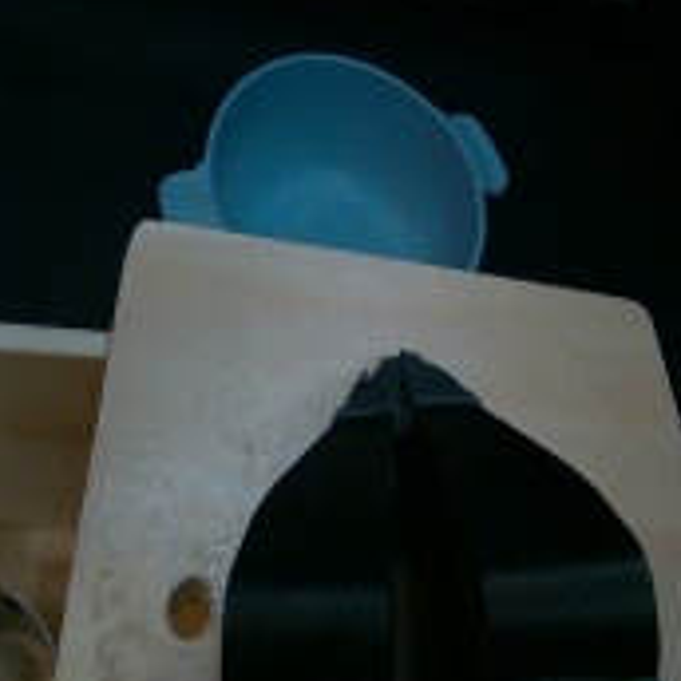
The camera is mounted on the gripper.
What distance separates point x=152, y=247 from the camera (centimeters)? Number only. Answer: 14.4
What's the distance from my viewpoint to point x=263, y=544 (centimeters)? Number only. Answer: 8.0
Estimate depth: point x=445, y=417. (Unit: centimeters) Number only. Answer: 11.2
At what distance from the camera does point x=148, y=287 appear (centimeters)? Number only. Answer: 14.0
